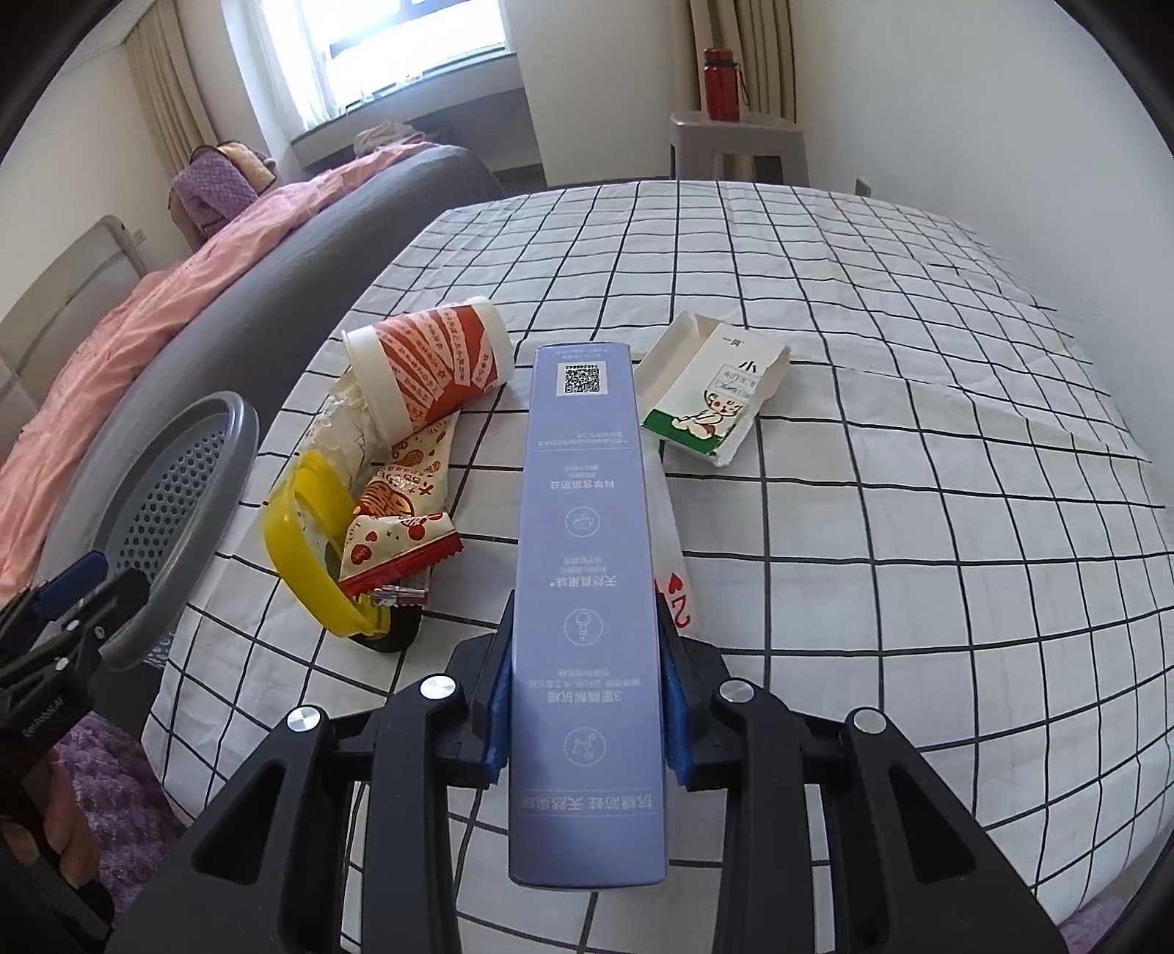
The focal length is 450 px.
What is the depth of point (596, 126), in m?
1.42
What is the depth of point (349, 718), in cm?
7.1
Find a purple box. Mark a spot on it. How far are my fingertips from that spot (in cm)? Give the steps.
Where the fingertips would meet: pixel (591, 616), depth: about 12.9 cm
Purple box: pixel (585, 704), depth: about 8.5 cm
Forward = object depth - fingertip depth = 8.5 - 12.9 = -4.4 cm
Right of the fingertips: about -0.2 cm
Down from the fingertips: about 0.7 cm
Total distance = sqrt(forward^2 + right^2 + down^2) = sqrt((-4.4)^2 + (-0.2)^2 + 0.7^2) = 4.5 cm
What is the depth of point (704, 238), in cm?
34.0
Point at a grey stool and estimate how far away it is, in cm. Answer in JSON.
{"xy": [698, 140], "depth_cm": 69.4}
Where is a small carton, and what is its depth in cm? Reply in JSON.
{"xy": [703, 382], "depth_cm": 19.6}
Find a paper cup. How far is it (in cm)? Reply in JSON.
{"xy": [422, 365], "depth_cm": 20.1}
